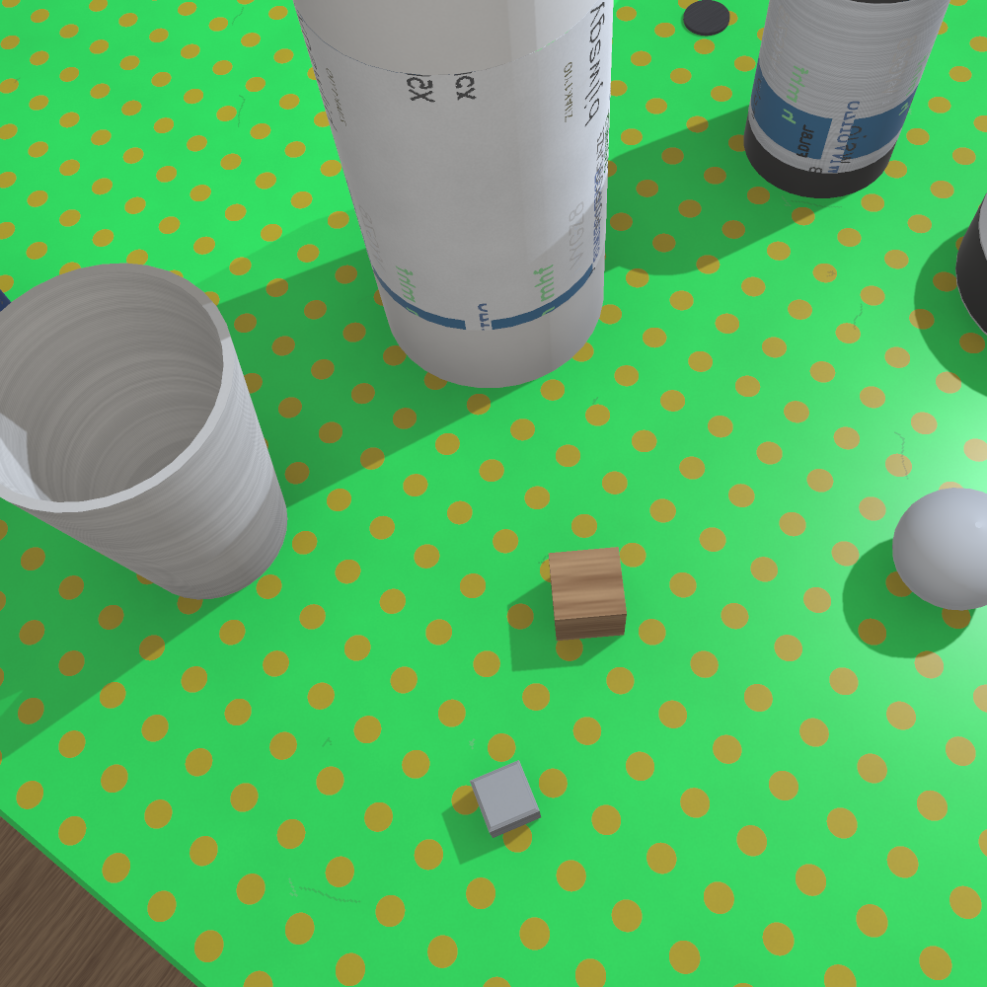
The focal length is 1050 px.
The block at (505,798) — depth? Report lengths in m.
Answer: Approx. 0.324 m
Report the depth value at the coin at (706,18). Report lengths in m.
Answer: Approx. 0.474 m
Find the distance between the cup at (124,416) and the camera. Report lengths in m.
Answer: Approx. 0.359 m
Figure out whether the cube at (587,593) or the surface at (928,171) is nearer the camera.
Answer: The cube at (587,593)
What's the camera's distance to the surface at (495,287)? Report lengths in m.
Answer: Approx. 0.346 m
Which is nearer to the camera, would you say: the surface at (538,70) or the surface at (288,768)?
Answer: The surface at (538,70)
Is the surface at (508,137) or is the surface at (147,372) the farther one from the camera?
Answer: The surface at (147,372)
